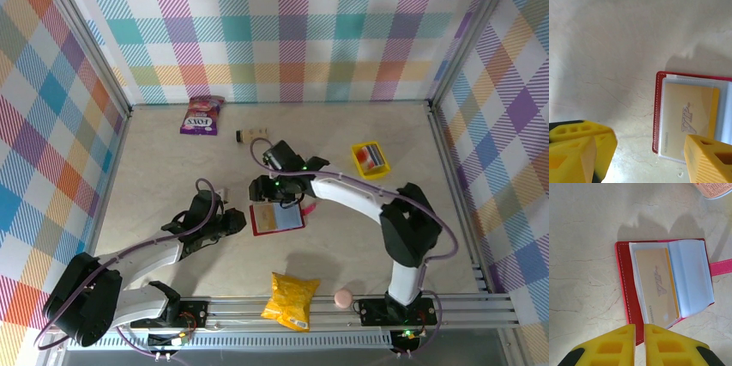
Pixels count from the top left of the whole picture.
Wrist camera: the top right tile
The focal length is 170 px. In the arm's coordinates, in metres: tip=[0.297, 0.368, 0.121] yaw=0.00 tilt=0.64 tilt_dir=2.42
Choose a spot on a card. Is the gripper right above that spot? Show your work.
Card: pixel (687, 122)
Spot straight below the gripper: (684, 109)
Error right in the picture ≈ 0.003 m
Error up in the picture ≈ -0.013 m
Picture right, in the arm's axes = (cos(yaw), sin(yaw)) = (cos(0.00), sin(0.00)) = (1.000, 0.000)
Picture up, in the arm's axes = (-sin(yaw), cos(yaw)) = (0.000, 1.000)
Move = error right × picture right + error up × picture up = 0.003 × (1.000, 0.000) + (-0.013) × (0.000, 1.000) = (0.003, -0.013) m
New position = tip + move = (0.297, 0.368) + (0.003, -0.013) = (0.300, 0.355) m
Distance to move = √(0.003² + (-0.013)²) = 0.013 m
Lined up (within 0.02 m)? 0.013 < 0.02, so yes
